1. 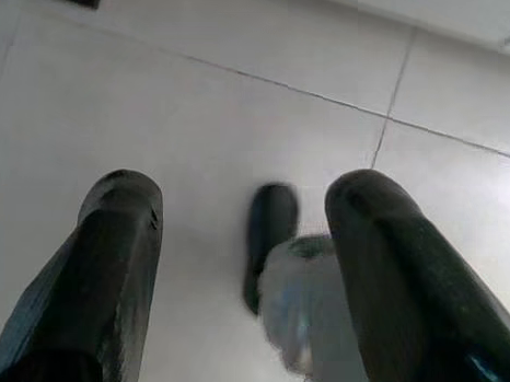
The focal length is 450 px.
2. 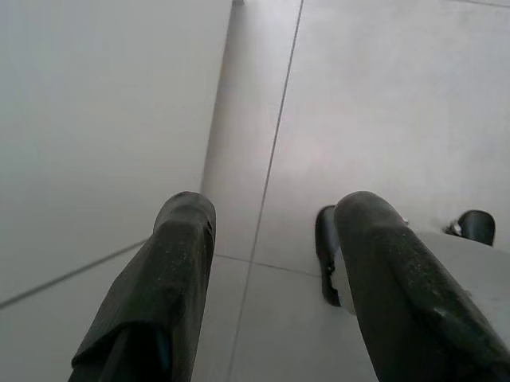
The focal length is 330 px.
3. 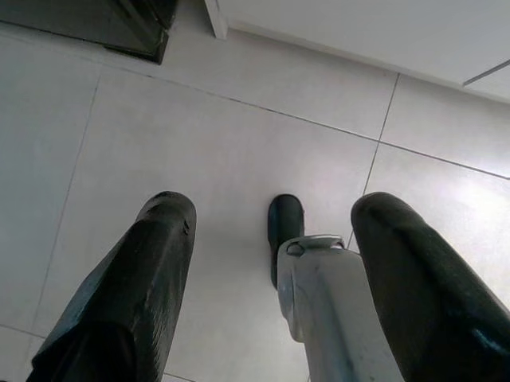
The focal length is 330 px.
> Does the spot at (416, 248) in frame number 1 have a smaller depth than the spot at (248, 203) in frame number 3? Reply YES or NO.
YES.
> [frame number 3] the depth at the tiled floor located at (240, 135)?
0.637 metres.
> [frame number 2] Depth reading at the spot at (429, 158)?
0.617 metres.
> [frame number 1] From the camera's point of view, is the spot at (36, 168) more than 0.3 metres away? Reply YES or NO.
YES.
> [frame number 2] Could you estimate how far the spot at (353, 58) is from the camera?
0.620 metres.
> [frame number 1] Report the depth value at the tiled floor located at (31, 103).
0.634 metres.
